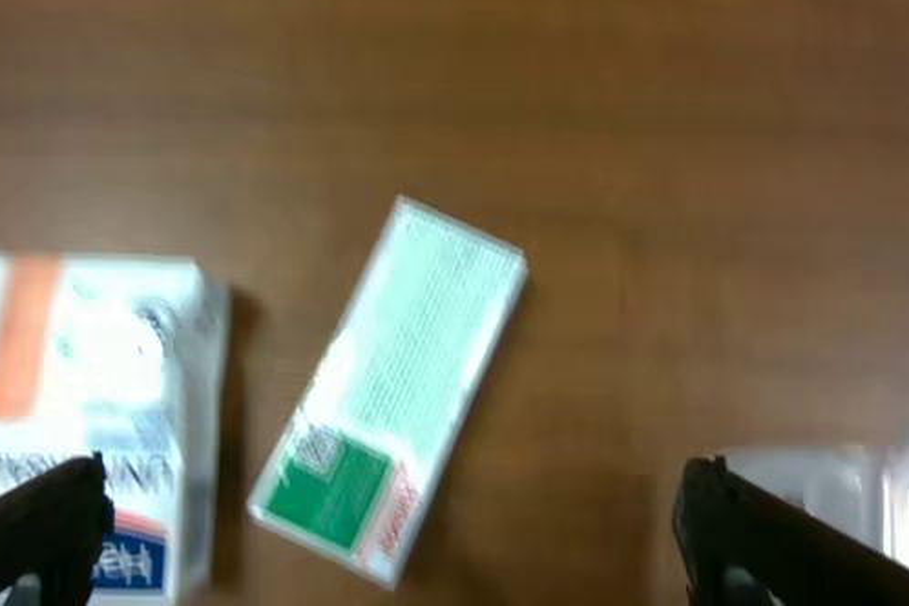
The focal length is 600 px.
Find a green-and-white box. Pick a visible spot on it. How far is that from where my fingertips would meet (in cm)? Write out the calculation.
Where the fingertips would meet: at (390, 489), depth ≈ 9.5 cm
Green-and-white box: at (386, 384), depth ≈ 20.3 cm
Forward = object depth − fingertip depth = 20.3 − 9.5 = 10.8 cm
Right of the fingertips ≈ -0.3 cm
Down from the fingertips ≈ 0.2 cm
Straight-line distance = √(forward² + right² + down²) = √(10.8² + (-0.3)² + 0.2²) = 10.8 cm
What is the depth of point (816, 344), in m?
0.236
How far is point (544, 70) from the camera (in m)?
0.266
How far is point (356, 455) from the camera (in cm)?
19.7
